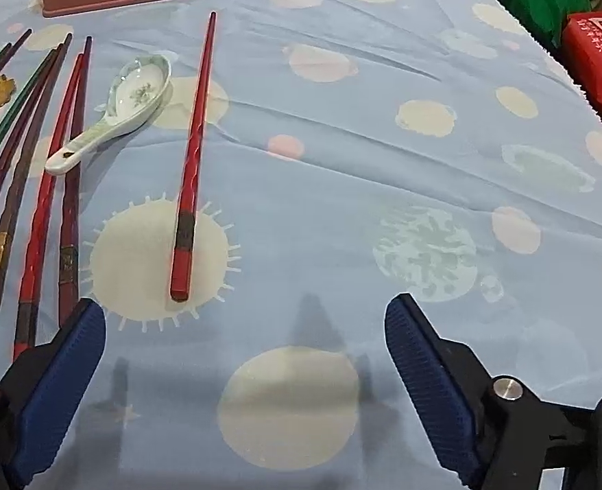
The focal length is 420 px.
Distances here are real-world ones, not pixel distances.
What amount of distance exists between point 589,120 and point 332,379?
293mm

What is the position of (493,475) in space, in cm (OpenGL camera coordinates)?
(3.4, -4.0, -6.0)

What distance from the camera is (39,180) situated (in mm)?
192

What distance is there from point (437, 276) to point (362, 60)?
6.70 inches

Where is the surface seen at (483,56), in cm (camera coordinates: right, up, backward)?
(15.4, 14.7, -30.2)

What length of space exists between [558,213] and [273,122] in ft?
0.574

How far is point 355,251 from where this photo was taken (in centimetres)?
18.9

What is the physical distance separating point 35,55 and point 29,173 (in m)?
0.139

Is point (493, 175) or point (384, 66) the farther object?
point (384, 66)

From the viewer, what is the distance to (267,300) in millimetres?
172

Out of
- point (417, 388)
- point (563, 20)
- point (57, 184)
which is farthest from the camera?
point (563, 20)

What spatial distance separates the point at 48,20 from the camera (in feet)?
0.963

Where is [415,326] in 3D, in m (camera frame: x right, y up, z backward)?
(0.030, -0.021, -0.105)

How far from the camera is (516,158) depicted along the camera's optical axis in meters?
0.236

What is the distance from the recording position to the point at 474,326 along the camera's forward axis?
173 millimetres

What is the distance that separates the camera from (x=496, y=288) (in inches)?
7.25

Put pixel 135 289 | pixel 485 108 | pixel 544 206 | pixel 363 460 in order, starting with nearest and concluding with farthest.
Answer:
pixel 363 460
pixel 135 289
pixel 544 206
pixel 485 108

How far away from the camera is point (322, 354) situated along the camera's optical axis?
0.161m

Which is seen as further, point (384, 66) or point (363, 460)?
point (384, 66)

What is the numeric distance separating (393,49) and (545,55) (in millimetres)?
175

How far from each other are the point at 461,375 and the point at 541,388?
0.108 metres

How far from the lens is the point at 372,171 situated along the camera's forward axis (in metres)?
0.217
